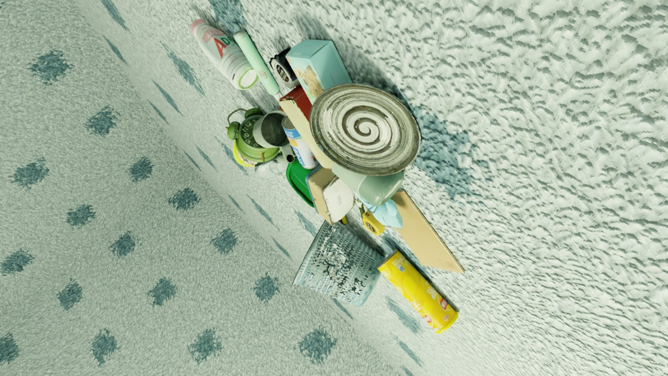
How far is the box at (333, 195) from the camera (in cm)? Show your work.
Endpoints: (309, 175), (347, 213)
Actual span ≈ 12.4 cm
Span in pixels = √((347 − 309)² + (213 − 175)²) = 54 px
Focal length ≈ 480 px
Distance = focal length × actual span ÷ span in pixels = 480 × 12.4 ÷ 54 = 110.2 cm
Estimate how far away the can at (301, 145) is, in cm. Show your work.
Endpoints: (282, 119), (313, 168)
Actual span ≈ 12.9 cm
Span in pixels = √((313 − 282)² + (168 − 119)²) = 58 px
Distance = focal length × actual span ÷ span in pixels = 480 × 12.9 ÷ 58 = 106.8 cm
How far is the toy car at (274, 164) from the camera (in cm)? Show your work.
Endpoints: (256, 176), (292, 151)
Actual span ≈ 11.6 cm
Span in pixels = √((292 − 256)² + (176 − 151)²) = 44 px
Distance = focal length × actual span ÷ span in pixels = 480 × 11.6 ÷ 44 = 126.5 cm
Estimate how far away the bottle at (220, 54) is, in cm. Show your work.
Endpoints: (197, 19), (251, 86)
Actual span ≈ 18.8 cm
Span in pixels = √((251 − 197)² + (86 − 19)²) = 86 px
Distance = focal length × actual span ÷ span in pixels = 480 × 18.8 ÷ 86 = 104.9 cm
